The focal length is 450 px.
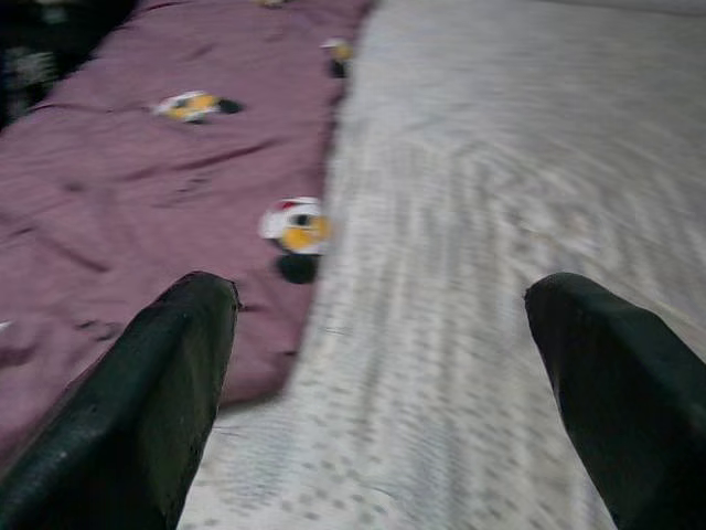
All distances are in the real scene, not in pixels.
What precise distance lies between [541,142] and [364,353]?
0.497m

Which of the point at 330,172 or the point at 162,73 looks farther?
the point at 162,73

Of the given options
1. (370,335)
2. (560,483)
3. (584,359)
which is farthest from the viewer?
(370,335)

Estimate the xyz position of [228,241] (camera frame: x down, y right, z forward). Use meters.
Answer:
(-0.022, -0.145, 0.522)

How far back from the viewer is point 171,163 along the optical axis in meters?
0.610

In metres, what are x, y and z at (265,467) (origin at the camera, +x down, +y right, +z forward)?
(0.175, -0.075, 0.380)

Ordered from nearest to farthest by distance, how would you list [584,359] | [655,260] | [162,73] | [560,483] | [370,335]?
1. [584,359]
2. [560,483]
3. [370,335]
4. [655,260]
5. [162,73]

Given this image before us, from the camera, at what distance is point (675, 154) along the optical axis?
73.4 centimetres

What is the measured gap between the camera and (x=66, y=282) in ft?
1.552

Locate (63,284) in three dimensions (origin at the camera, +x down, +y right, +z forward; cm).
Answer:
(2.5, -30.5, 47.1)

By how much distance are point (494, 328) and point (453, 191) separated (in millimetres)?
230

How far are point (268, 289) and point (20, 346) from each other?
210mm

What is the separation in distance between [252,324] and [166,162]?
1.021 ft

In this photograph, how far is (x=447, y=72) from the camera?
0.888 meters

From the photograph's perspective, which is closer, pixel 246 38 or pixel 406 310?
pixel 406 310

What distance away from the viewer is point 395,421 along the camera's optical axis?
1.348ft

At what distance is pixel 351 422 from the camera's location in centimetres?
40.8

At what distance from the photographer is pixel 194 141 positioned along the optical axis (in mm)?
646

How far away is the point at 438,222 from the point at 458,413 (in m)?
0.261

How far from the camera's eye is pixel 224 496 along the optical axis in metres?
0.363

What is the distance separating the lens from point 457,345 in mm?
468

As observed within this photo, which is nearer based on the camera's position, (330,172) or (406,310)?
(406,310)

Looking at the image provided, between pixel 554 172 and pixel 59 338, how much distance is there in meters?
0.657
